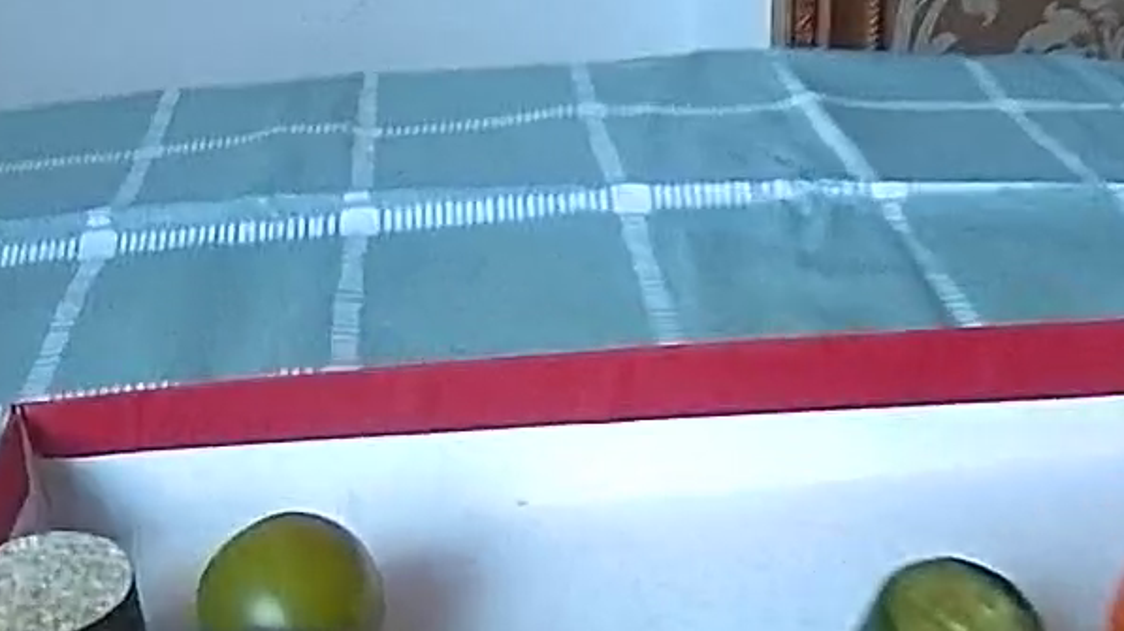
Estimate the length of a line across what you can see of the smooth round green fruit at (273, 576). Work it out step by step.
Real size ≈ 3.1 cm
Endpoints: (204, 571), (381, 585)
Apparent size = √((381 - 204)² + (585 - 571)²) = 178 px
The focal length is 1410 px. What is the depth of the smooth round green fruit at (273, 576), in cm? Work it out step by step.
Depth = focal length × real size / apparent size = 1410 × 3.1 / 178 = 24.6 cm
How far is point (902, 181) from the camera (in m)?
0.481
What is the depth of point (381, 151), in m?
0.507
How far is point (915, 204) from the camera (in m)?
0.467
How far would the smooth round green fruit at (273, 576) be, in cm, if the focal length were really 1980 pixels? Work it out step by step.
Depth = focal length × real size / apparent size = 1980 × 3.1 / 178 = 34.5 cm
